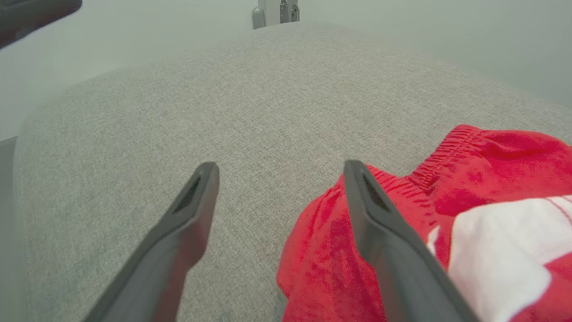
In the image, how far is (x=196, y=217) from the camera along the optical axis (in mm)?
86

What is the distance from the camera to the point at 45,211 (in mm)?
231

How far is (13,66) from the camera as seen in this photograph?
1.991 ft

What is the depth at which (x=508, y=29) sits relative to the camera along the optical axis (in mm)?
542

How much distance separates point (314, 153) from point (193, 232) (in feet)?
0.551

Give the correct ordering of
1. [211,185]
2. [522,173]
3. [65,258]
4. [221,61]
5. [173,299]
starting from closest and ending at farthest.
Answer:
[173,299] → [211,185] → [522,173] → [65,258] → [221,61]

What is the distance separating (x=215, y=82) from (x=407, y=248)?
0.312m

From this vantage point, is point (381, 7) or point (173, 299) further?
point (381, 7)

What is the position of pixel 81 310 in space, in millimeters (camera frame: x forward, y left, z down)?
(173, 115, 84)

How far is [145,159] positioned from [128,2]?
597 mm

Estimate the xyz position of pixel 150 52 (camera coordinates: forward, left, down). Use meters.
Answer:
(0.746, 0.337, -0.267)

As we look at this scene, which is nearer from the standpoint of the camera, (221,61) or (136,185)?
(136,185)

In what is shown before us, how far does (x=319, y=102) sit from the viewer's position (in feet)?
0.990

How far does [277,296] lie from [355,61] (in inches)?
11.56

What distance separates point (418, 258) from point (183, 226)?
0.189 ft

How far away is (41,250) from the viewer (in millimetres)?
206

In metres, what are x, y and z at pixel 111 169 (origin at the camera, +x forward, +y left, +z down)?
(0.254, 0.146, 0.008)

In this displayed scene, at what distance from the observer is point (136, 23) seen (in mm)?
703

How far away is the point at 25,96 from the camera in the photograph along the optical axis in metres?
0.647

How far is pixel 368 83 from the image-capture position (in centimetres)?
32.6

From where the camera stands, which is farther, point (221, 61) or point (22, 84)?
point (22, 84)

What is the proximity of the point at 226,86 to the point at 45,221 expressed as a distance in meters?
0.206

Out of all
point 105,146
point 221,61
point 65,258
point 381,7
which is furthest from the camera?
point 381,7
